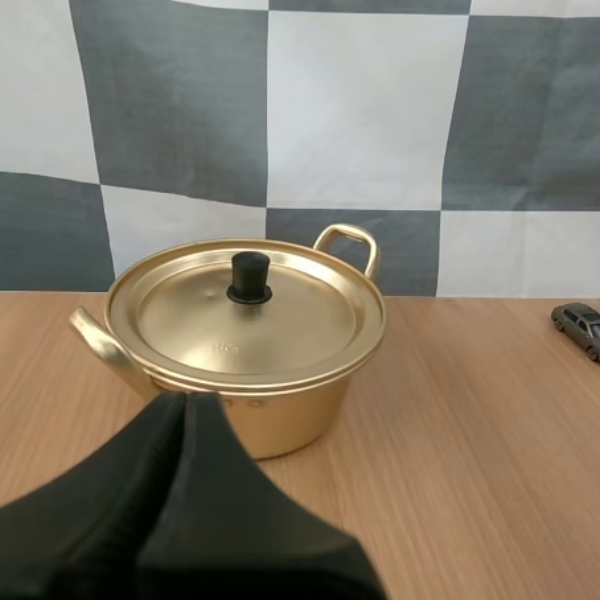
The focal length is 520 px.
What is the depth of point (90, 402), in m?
0.337
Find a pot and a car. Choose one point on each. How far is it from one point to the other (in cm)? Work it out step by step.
Pot: pixel (250, 361), depth: about 26.4 cm
Car: pixel (592, 333), depth: about 38.4 cm
Offset in the image plane: about 25.9 cm
Depth offset = 38.4 - 26.4 = 12.0 cm
Straight-line distance = sqrt(offset in the image plane^2 + depth offset^2) = sqrt(25.9^2 + 12.0^2) = 28.5 cm
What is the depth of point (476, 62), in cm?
42.0
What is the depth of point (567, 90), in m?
0.423
